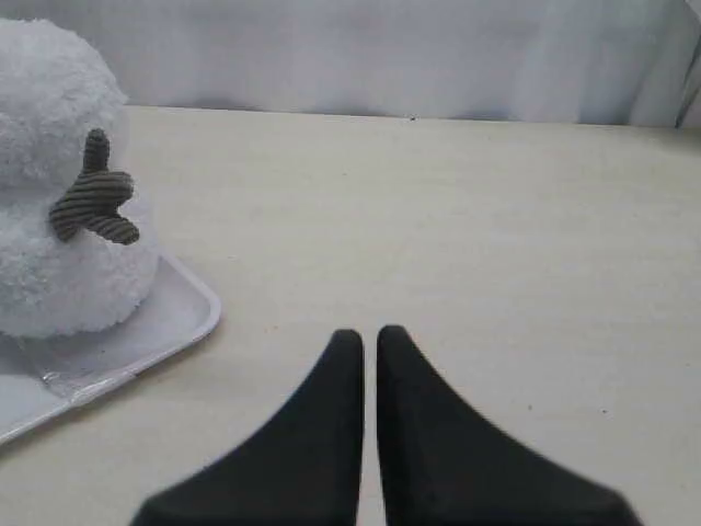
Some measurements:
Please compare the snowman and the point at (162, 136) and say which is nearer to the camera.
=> the snowman
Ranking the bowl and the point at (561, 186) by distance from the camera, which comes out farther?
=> can't see any bowl
